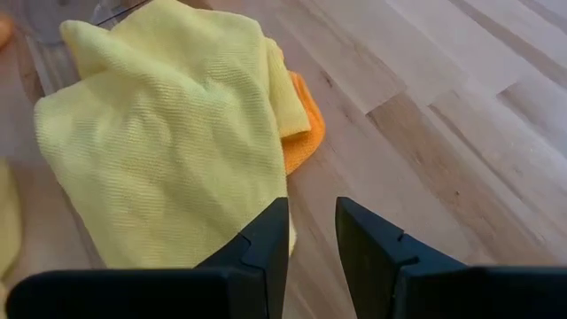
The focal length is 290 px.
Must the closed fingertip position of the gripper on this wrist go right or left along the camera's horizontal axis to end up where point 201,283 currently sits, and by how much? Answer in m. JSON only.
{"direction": "left", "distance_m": 0.021}

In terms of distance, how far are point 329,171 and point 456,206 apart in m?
0.089

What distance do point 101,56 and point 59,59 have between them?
119 mm

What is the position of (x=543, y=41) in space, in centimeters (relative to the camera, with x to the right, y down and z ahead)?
(20.9, -9.8, 23.5)

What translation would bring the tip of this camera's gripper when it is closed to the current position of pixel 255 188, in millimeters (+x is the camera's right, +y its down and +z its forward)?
(-31, -2, 66)

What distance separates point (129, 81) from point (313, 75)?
0.139 meters

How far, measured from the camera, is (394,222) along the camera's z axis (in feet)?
0.637

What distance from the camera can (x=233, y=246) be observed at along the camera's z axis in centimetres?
6.7

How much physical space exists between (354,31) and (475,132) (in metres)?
0.132

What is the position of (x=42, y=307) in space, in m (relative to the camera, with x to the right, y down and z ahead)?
(-0.031, 0.018, 0.036)

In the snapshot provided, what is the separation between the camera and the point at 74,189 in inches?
6.75

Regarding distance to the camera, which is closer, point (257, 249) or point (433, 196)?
point (257, 249)

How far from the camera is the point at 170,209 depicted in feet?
0.562

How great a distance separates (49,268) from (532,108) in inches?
14.75

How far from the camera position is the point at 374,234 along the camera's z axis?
2.92 inches

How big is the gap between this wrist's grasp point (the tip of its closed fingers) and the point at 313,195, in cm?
9.8

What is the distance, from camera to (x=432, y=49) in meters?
0.243

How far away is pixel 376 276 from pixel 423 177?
0.508 ft

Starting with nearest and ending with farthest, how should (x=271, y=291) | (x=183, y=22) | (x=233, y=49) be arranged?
1. (x=271, y=291)
2. (x=233, y=49)
3. (x=183, y=22)

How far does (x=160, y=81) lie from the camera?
0.177 m

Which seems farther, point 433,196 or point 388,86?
point 388,86

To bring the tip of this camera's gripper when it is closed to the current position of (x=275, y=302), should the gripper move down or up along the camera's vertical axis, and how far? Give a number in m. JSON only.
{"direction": "down", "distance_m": 0.017}

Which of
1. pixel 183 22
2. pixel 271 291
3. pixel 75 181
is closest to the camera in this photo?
pixel 271 291

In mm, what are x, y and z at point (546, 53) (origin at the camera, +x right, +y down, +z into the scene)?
(207, -87, 231)

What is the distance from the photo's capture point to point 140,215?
17.0 cm

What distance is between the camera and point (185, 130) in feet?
0.562

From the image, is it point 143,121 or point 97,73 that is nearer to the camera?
point 143,121
